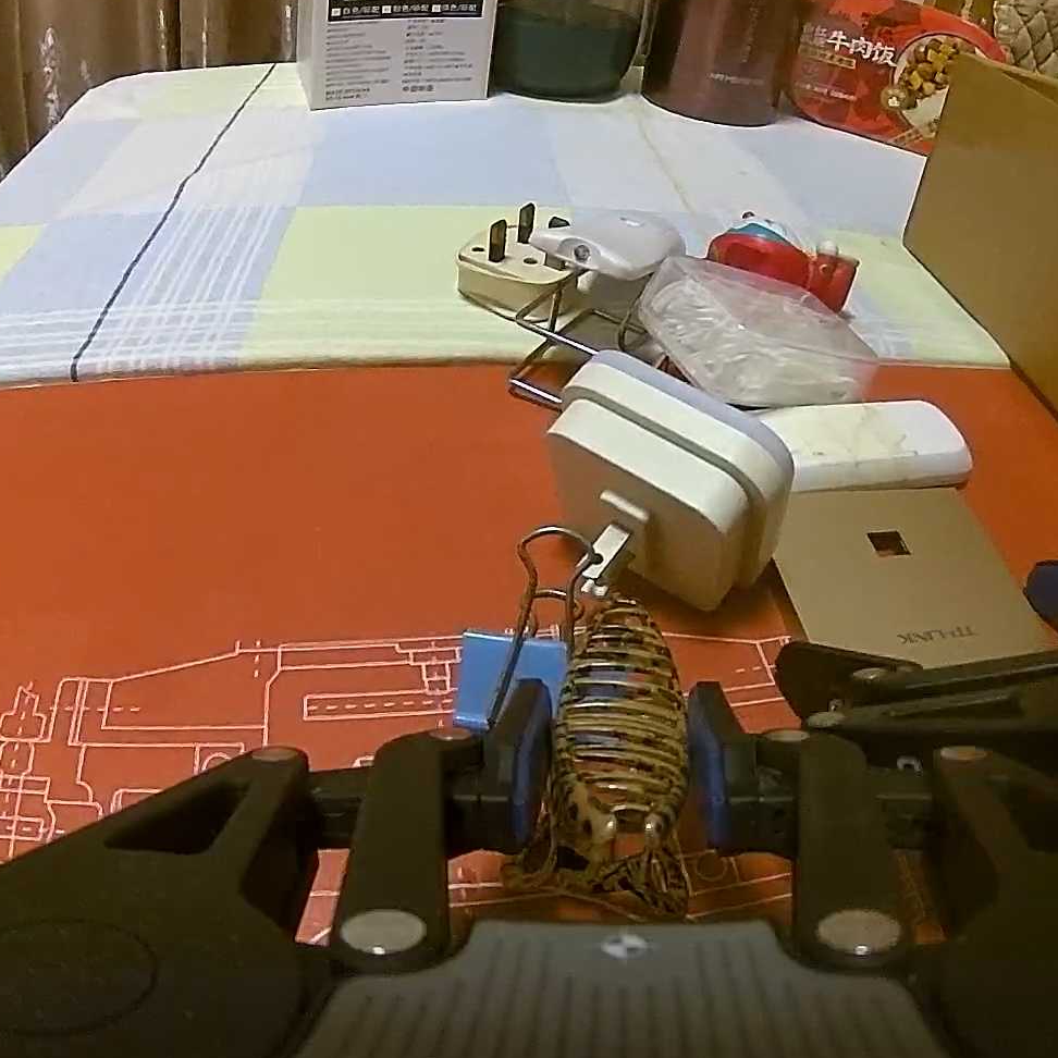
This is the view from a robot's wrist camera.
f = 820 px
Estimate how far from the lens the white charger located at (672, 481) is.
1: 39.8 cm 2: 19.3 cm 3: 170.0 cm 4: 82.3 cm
2
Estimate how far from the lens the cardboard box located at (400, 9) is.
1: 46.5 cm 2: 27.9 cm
1
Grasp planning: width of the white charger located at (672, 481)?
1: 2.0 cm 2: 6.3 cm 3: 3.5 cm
2
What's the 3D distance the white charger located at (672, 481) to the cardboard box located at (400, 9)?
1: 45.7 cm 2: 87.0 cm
1
